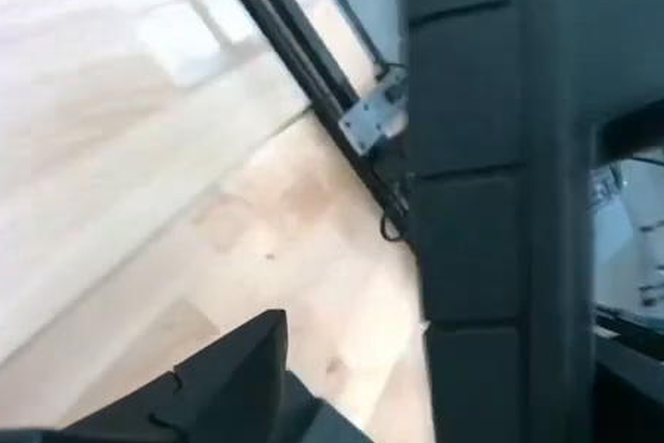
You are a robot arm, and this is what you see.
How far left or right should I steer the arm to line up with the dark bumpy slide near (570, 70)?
right by 0.7 in

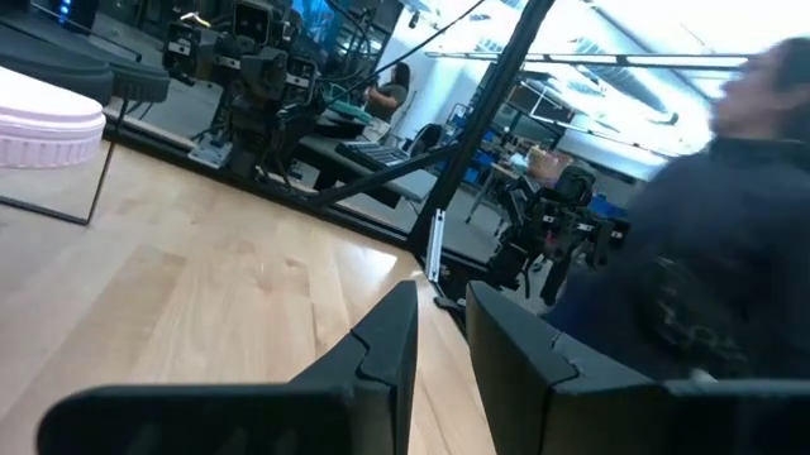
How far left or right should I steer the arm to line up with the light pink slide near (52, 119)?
left by 6.2 in

